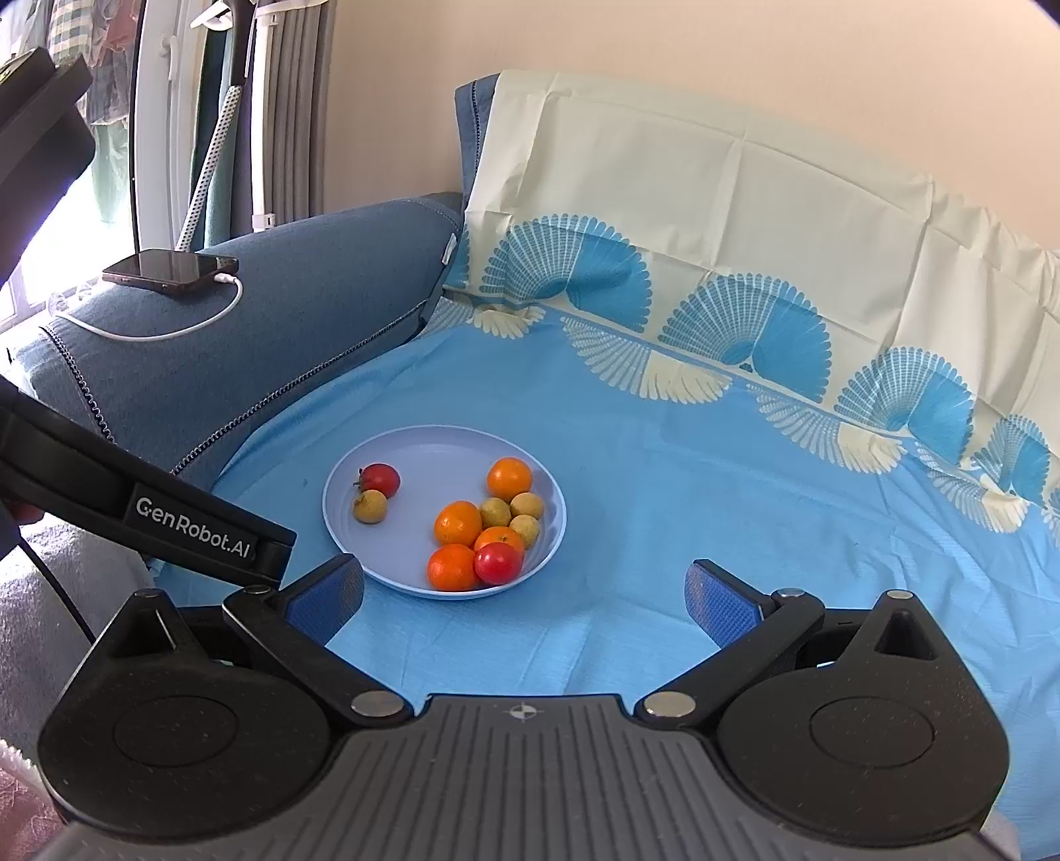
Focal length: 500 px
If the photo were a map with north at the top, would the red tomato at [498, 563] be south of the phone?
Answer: yes
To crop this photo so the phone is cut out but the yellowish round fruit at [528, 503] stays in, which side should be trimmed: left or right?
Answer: left
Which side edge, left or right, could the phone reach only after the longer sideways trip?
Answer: right
